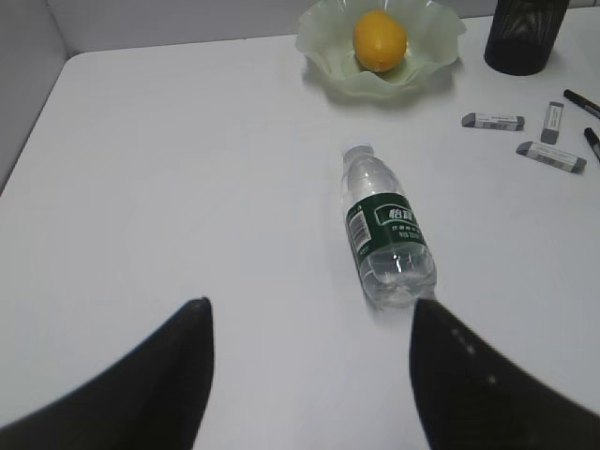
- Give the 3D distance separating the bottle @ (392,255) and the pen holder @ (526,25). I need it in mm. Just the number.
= 373
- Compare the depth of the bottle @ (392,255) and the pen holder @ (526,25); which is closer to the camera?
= bottle
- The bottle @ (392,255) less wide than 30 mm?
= no
